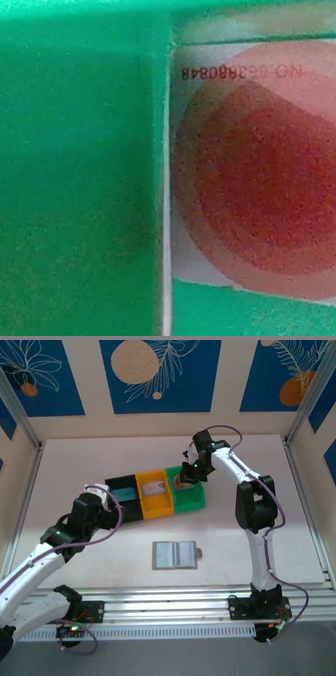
**Question:** Estimate the distance that separates the point at (110,126) and the green bin at (6,207). Give it in inches.
**Answer:** It comes to 1.3 in.

**Question:** Which one's nearer, the point at (163,73) or the green bin at (6,207)?
**Answer:** The closer one is the green bin at (6,207).

**Question:** Check which of the point at (126,283) and the point at (106,3) is farther from the camera.
**Answer:** It would be the point at (126,283).

**Question:** Estimate depth: the point at (110,126). Give it in inches.
**Answer:** Somewhere near 5.1 in.

**Question:** What's the range from the camera to the point at (249,157) in inches?
**Answer:** The depth is 5.1 in.

**Question:** What is the distance between the camera and the point at (109,173) in inches?
**Answer:** About 5.2 in from the camera.

**Question:** Please tell me the depth of the point at (119,128) as seen from the camera. Give it in inches.
**Answer:** Roughly 5.3 in.

